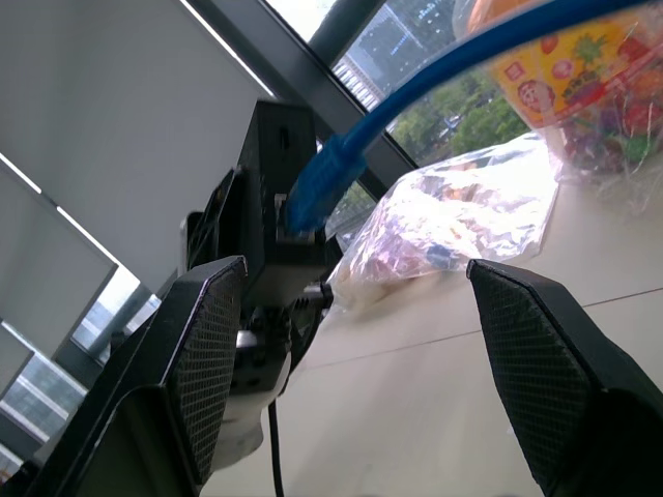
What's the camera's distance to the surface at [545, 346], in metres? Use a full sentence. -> Looking through the camera, the surface at [545, 346] is about 0.069 metres away.
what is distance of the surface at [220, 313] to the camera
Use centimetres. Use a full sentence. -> The z-distance from the camera to the surface at [220, 313] is 8.2 centimetres.
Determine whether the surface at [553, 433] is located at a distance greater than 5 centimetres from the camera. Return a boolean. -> True
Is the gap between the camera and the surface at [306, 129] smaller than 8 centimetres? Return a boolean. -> False
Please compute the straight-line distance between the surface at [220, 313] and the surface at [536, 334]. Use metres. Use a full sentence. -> The actual distance between the surface at [220, 313] and the surface at [536, 334] is close to 0.059 metres.
